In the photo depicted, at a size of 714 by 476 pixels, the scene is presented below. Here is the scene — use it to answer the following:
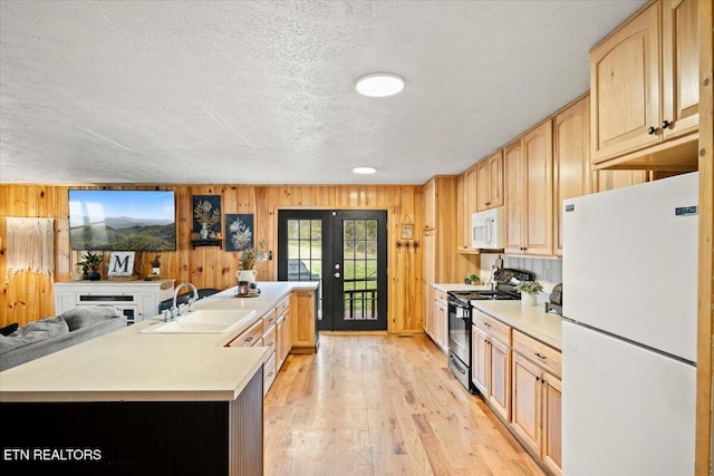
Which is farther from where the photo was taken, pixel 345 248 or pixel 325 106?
pixel 345 248

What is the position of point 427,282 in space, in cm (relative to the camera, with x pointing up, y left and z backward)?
(-65, -103, -562)

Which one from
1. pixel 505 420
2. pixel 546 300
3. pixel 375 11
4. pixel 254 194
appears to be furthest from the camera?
pixel 254 194

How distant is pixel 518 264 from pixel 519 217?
0.98 meters

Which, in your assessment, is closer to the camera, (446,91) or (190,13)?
(190,13)

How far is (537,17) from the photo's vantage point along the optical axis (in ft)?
4.90

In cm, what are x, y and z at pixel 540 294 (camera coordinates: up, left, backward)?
(-52, -167, -352)

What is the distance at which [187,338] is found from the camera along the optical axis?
214 centimetres

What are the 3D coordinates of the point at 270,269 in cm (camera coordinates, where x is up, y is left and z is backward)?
(-48, 134, -598)

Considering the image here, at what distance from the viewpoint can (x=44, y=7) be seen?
144 centimetres

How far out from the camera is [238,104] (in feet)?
8.02

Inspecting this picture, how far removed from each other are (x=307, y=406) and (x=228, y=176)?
3218mm

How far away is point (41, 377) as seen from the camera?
148cm

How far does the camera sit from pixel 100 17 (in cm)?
150

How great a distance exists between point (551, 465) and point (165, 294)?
17.0 ft

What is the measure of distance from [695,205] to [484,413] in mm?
2553

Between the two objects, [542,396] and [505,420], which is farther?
[505,420]

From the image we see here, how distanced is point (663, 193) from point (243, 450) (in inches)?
70.8

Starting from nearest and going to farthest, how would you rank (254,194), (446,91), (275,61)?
1. (275,61)
2. (446,91)
3. (254,194)

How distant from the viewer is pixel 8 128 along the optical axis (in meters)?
2.96

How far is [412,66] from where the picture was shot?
6.27 feet

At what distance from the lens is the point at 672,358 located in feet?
3.91

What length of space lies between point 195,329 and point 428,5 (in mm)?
2503
